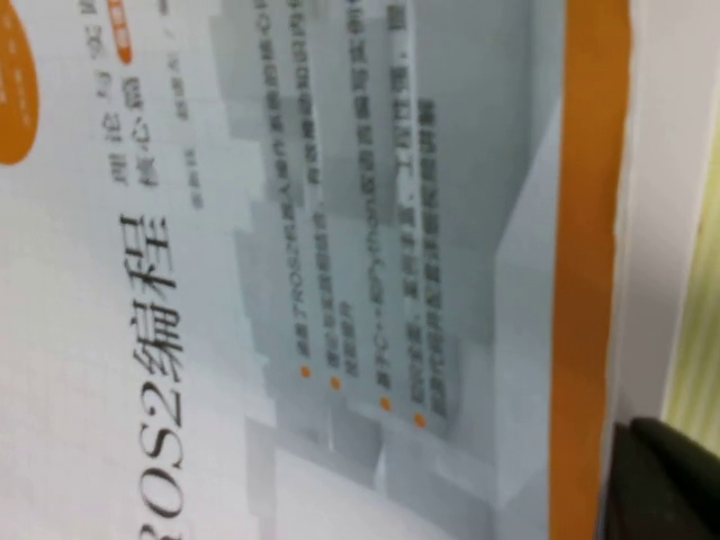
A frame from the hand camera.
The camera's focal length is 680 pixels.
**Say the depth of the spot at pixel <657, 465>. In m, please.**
0.097m

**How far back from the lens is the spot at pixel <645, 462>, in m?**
0.097m

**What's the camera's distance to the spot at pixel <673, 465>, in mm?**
97mm

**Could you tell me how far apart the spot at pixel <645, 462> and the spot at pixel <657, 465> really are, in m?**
0.002m

